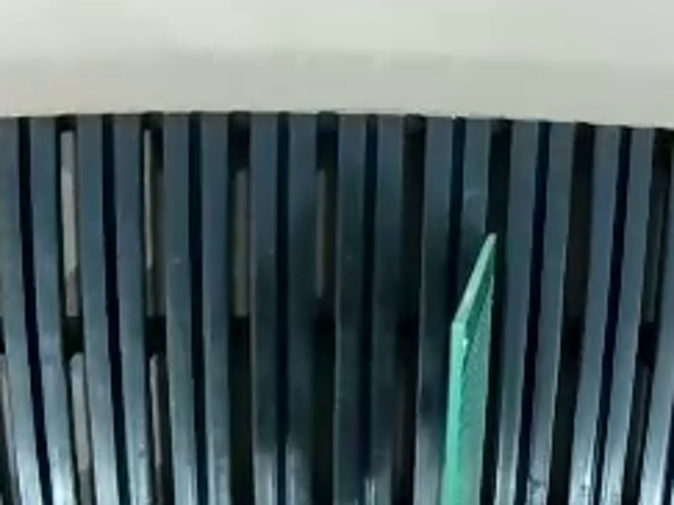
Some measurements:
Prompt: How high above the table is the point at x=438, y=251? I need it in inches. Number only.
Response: 0.9

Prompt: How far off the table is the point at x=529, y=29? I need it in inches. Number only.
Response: 0.0

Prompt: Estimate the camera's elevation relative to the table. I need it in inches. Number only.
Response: 7.9

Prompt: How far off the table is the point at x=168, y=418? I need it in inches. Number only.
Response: 0.7

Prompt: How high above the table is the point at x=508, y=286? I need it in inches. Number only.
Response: 0.9

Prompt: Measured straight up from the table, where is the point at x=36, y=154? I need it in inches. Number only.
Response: 0.8

